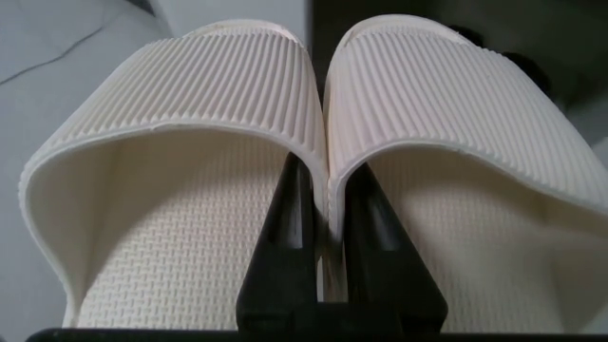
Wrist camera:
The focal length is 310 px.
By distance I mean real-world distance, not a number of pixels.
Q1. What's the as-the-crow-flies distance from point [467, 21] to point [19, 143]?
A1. 125.8 cm

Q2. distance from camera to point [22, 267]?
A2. 79.3 cm

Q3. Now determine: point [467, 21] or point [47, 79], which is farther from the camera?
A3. point [47, 79]

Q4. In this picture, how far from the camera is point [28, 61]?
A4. 113.4 cm

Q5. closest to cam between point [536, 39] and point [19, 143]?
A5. point [536, 39]

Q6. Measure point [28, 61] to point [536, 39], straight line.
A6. 151.7 cm

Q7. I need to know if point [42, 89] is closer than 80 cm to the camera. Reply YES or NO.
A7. NO

